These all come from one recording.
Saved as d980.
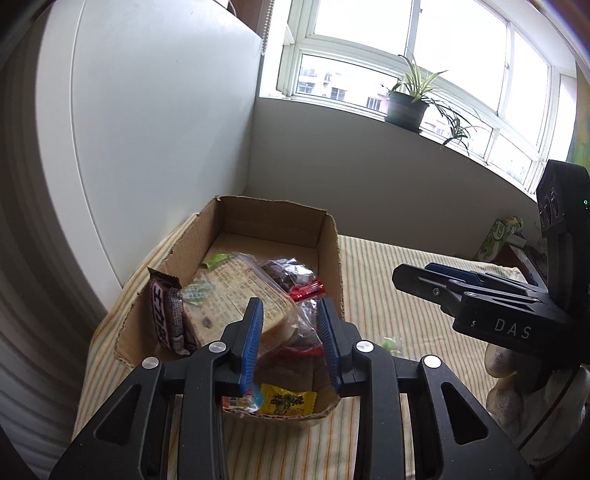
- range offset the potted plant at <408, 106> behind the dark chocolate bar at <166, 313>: 0.40 m
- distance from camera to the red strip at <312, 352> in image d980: 0.17 m
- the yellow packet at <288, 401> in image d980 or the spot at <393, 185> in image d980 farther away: the spot at <393, 185> in image d980
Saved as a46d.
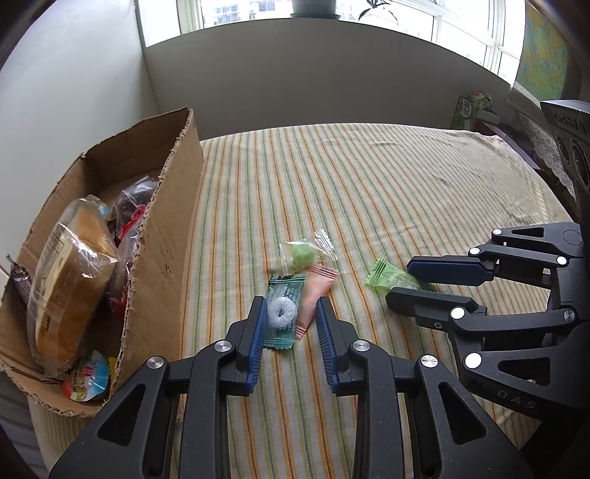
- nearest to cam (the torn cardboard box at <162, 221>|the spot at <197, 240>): the torn cardboard box at <162, 221>
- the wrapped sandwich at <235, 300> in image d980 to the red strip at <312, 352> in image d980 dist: 0.08 m
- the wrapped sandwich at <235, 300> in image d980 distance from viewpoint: 0.18 m
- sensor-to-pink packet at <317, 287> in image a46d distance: 0.13 m
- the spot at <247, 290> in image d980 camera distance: 0.18 m
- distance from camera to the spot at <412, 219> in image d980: 0.79 m
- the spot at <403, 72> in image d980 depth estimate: 0.97 m
